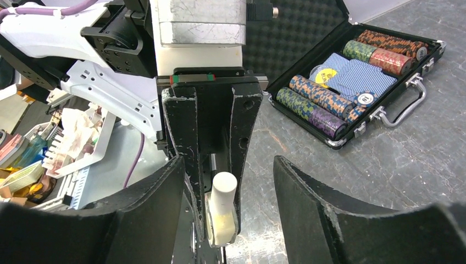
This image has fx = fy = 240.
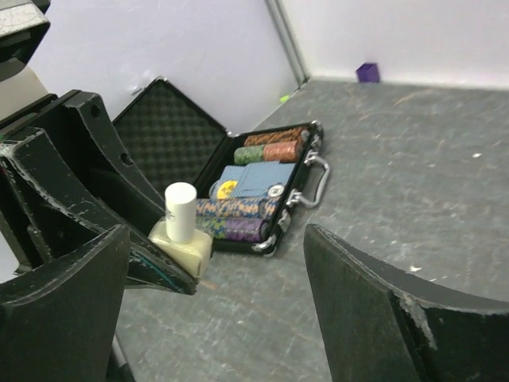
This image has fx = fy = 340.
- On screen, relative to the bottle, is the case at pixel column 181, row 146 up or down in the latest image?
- up
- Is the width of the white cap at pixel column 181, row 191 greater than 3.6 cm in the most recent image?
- no
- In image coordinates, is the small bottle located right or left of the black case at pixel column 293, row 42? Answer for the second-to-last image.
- left
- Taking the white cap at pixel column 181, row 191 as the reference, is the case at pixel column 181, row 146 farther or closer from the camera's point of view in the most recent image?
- farther
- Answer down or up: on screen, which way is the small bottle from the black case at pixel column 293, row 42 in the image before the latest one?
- down
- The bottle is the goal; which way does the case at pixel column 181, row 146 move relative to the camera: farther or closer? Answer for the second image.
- closer
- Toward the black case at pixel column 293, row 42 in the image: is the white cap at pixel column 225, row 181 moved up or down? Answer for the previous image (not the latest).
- up
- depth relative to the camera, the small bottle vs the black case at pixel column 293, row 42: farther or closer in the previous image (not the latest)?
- closer
